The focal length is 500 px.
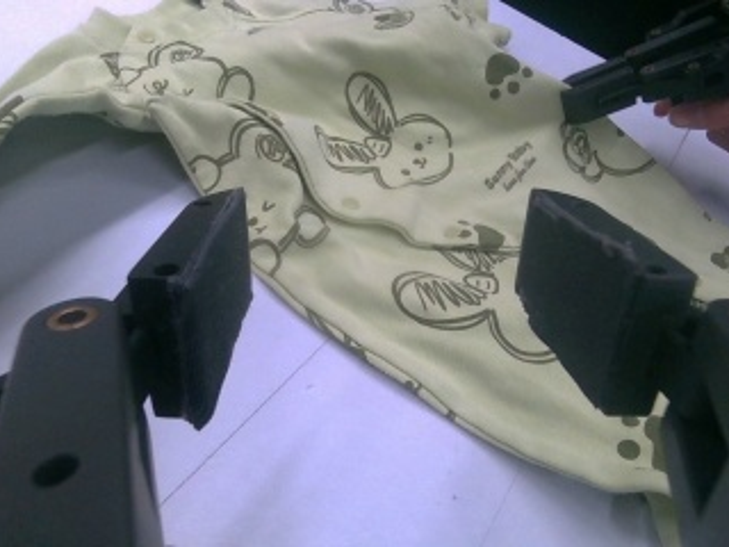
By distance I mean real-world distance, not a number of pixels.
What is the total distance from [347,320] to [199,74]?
0.567 feet

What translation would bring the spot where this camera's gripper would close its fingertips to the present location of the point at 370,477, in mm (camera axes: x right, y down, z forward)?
(0, 80, 74)

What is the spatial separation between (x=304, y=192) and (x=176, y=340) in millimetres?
184

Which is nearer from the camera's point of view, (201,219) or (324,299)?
(201,219)

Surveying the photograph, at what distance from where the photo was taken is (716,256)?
0.298 meters

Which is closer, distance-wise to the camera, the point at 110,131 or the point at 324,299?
the point at 324,299

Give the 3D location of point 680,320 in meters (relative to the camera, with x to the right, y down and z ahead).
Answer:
(0.051, 0.008, 0.081)

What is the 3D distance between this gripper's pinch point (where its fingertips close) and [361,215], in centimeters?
14.7

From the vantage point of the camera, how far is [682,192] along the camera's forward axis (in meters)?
0.312

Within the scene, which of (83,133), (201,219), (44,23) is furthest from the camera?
(44,23)

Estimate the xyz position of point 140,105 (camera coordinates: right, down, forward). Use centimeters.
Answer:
(-10.6, -7.9, 23.0)

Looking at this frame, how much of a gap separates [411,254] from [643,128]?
0.929 feet

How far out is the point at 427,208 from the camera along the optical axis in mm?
278

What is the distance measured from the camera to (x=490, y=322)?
227 millimetres

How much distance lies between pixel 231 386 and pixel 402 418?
69 millimetres

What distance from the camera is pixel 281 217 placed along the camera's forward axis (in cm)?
24.0

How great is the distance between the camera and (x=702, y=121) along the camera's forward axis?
287 millimetres

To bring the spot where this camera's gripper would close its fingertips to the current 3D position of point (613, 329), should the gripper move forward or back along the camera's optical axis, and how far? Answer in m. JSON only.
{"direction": "back", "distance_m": 0.023}

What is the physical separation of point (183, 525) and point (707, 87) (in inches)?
12.72

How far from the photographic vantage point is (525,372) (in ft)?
0.708

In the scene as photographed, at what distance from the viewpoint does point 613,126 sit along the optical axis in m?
0.313

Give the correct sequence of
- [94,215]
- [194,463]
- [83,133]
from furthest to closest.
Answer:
[83,133], [94,215], [194,463]

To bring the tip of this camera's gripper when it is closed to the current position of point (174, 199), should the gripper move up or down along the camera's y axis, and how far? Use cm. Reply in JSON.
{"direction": "up", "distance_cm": 3.1}

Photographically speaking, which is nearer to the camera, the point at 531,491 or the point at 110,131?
the point at 531,491

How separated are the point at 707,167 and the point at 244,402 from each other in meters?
0.399

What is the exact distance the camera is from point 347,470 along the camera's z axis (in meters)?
0.181

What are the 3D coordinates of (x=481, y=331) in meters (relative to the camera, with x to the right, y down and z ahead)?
(0.053, 0.026, 0.224)
